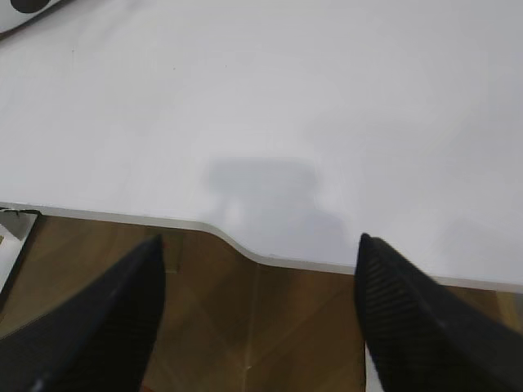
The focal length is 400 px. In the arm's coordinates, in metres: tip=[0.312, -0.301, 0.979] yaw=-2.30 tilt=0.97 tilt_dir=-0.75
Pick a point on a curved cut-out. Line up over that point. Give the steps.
Curved cut-out: pixel (236, 241)
Spot straight below the gripper: (249, 356)
Gap right in the picture ≈ -0.011 m
Gap up in the picture ≈ 0.090 m
Picture right, in the arm's axes = (cos(yaw), sin(yaw)) = (cos(-2.30), sin(-2.30)) = (-0.666, -0.746)
Picture up, in the arm's axes = (-sin(yaw), cos(yaw)) = (0.746, -0.666)
Move = gap right * picture right + gap up * picture up = -0.011 * (-0.666, -0.746) + 0.090 * (0.746, -0.666) = (0.074, -0.052) m
Goal = tip + move = (0.312, -0.301) + (0.074, -0.052) = (0.386, -0.353) m
Length of the move = sqrt(0.074^2 + (-0.052)^2) = 0.090 m
Lined up before the move (within 0.02 m)? 0.090 >= 0.02, so no
